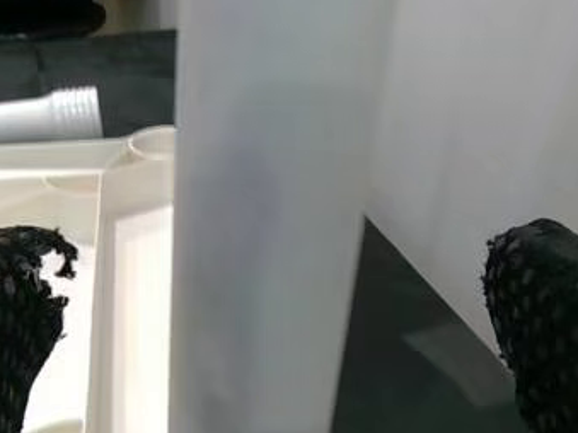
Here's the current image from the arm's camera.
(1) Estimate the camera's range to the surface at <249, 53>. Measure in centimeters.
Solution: 8.2 cm
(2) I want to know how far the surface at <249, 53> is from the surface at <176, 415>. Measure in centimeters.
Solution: 6.3 cm
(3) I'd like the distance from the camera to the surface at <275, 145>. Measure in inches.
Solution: 3.4 in
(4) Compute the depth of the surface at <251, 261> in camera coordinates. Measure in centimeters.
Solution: 9.5 cm
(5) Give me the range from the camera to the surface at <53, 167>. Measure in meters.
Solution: 0.421 m
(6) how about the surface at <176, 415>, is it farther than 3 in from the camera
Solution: yes
